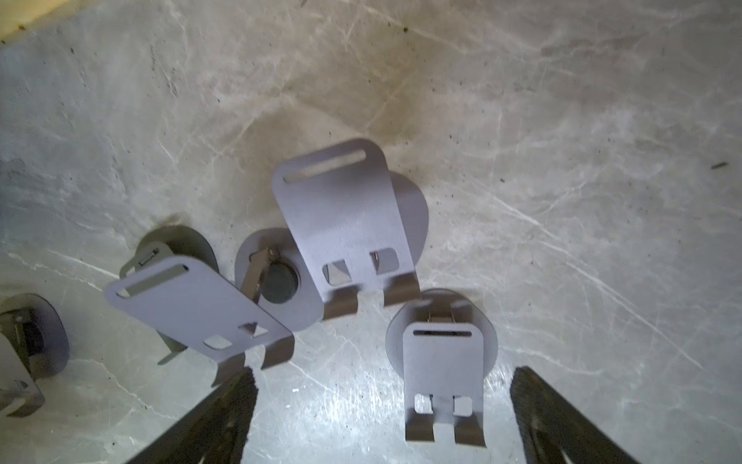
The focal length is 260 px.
Relative to the gripper, how far over to the left or right is the grey sheet-metal phone stand at pixel x=441, y=337? Report lengths in centimeters. No need to be exact.
Answer: 5 to the right
